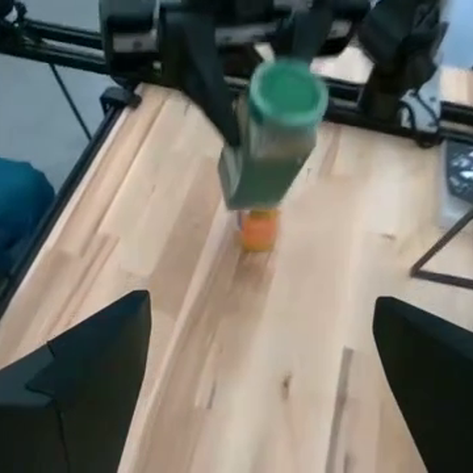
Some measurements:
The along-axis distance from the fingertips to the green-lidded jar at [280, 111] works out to 139 millimetres.
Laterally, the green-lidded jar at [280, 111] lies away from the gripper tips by 18 millimetres right.
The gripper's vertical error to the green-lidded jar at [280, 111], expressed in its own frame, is 40 millimetres up.
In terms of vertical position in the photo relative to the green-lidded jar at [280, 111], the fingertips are further down.
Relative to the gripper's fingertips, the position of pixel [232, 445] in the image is lower.
